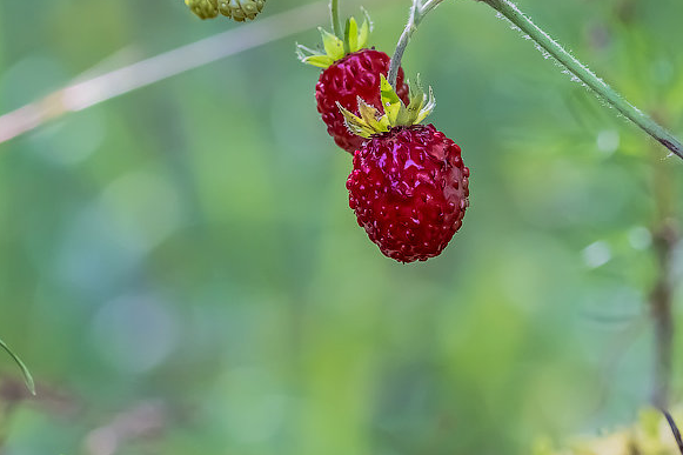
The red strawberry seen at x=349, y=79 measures 0.5 inches across.
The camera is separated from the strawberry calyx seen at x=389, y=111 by 6.5 inches.
